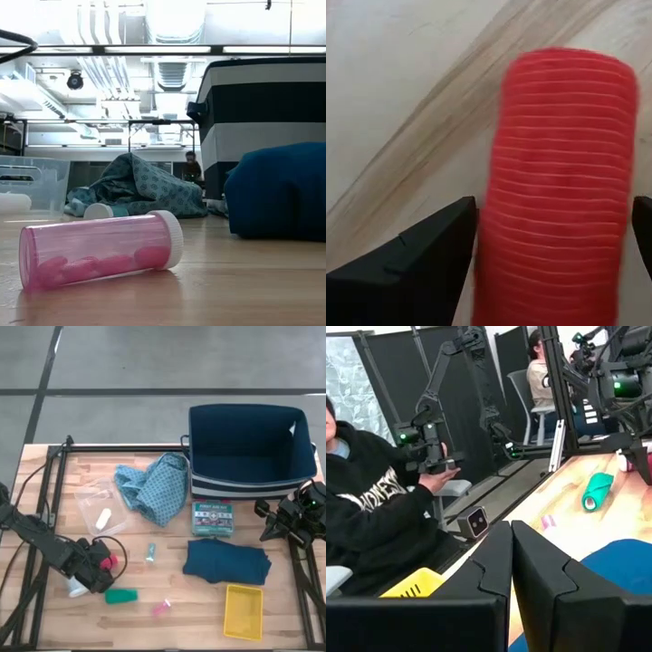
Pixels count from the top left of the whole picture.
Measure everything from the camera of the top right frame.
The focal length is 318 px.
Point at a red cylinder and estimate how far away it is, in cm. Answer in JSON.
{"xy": [560, 178], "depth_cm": 8.6}
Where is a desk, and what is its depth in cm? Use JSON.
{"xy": [388, 141], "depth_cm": 10.4}
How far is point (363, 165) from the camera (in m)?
0.104
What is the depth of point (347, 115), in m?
0.103
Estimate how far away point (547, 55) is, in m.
0.091
